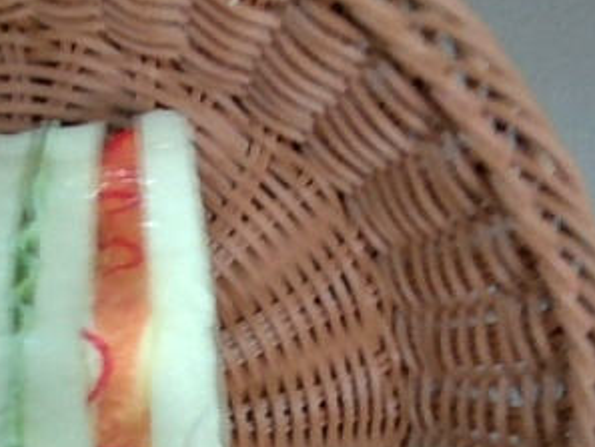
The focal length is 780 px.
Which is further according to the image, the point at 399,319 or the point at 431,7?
the point at 399,319

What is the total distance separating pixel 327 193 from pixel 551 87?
74mm

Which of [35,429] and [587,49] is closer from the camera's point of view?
[35,429]

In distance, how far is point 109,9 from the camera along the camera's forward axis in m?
0.184

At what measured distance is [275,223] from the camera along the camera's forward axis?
0.205 metres

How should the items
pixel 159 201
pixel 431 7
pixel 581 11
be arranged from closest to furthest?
1. pixel 159 201
2. pixel 431 7
3. pixel 581 11

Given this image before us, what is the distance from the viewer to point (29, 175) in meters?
0.146

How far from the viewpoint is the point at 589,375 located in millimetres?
178

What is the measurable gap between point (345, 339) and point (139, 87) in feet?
0.281

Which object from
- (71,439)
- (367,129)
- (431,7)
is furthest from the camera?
(367,129)

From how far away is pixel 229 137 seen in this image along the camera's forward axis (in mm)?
202

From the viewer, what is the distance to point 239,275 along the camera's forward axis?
0.205 metres

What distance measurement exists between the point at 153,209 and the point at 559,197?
88 mm

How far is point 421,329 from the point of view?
8.17 inches

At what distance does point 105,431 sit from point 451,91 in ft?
0.326

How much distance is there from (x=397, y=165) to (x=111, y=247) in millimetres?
80

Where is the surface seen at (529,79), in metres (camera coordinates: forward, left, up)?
(0.233, -0.063, 0.039)

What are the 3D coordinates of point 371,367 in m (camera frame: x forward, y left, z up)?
(0.214, -0.020, -0.040)

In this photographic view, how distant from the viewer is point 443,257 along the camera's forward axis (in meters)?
0.196

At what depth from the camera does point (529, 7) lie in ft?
0.759

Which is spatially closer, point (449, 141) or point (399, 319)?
point (449, 141)

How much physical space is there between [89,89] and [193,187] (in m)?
0.060

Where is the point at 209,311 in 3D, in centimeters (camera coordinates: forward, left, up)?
(13.7, 1.6, -1.6)
